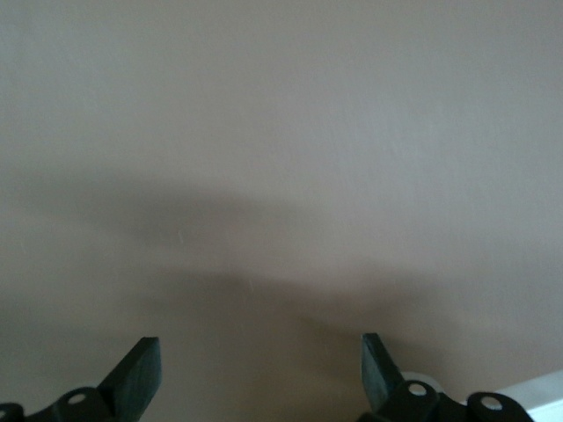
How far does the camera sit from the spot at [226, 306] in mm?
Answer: 265
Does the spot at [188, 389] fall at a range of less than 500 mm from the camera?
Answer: Yes.
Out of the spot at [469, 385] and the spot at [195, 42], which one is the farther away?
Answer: spot at [469, 385]
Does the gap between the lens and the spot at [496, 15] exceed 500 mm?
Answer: No.
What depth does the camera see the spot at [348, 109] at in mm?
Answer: 245
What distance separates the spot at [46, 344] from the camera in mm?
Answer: 268
